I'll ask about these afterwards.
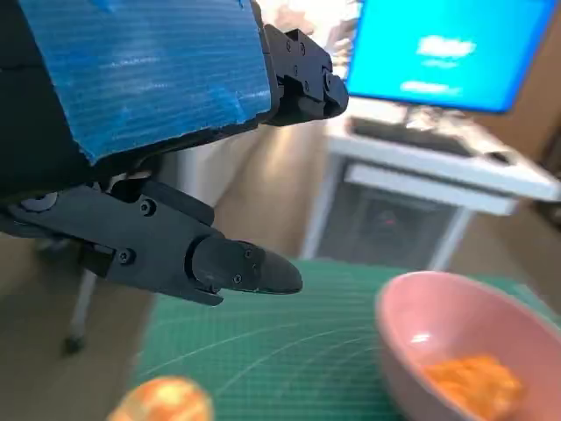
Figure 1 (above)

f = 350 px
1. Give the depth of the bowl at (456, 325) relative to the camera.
15.6 inches
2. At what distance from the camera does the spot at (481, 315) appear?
15.2 inches
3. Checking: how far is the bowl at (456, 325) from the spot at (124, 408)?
13.8 inches
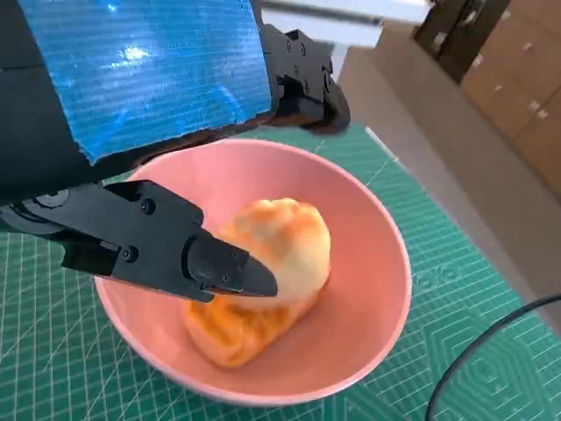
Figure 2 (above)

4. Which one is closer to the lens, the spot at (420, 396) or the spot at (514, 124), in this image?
the spot at (420, 396)
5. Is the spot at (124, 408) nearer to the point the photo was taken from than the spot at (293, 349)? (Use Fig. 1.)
yep
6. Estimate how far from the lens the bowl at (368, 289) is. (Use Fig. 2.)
9.6 inches
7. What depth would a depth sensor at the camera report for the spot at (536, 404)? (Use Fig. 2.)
11.3 inches
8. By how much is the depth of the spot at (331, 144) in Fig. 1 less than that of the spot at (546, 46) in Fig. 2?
44.8 inches
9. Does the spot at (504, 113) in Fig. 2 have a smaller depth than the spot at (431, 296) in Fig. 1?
nope
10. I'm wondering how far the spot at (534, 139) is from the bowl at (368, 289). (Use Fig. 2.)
95.3 inches
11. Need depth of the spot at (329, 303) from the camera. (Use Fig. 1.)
18.7 inches
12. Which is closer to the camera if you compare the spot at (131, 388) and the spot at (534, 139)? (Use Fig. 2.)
the spot at (131, 388)
